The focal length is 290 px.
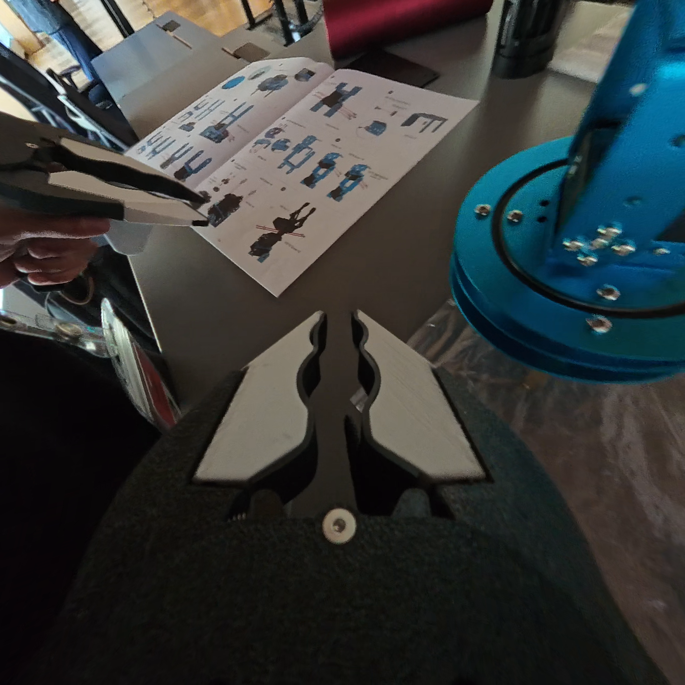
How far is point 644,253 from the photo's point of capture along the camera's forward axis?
10.2 cm

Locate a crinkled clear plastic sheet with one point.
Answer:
(556, 445)

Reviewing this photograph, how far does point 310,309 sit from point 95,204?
0.541 feet

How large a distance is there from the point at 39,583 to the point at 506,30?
541 millimetres

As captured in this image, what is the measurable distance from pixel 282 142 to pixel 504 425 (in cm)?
38.3

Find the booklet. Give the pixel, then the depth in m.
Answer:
(296, 178), 0.307 m

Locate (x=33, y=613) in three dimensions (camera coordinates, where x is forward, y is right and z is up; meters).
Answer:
(0.144, -0.155, -0.136)

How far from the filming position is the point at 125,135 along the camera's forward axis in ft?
3.778

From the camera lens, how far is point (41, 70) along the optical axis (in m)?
3.418

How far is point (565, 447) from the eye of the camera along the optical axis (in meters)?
0.152

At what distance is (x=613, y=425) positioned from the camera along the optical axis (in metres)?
0.151

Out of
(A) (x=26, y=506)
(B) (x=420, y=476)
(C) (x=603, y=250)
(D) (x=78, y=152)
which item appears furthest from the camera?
(D) (x=78, y=152)

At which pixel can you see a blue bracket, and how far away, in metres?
(630, 130), 0.070 metres

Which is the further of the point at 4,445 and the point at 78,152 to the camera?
the point at 78,152

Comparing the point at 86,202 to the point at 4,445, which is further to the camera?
the point at 86,202

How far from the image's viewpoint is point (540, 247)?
122 millimetres

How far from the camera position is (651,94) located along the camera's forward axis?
0.208 ft

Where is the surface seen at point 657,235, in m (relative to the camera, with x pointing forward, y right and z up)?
(0.091, 0.099, 0.034)

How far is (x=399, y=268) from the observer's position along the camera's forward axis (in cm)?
22.8

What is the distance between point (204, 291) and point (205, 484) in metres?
0.241
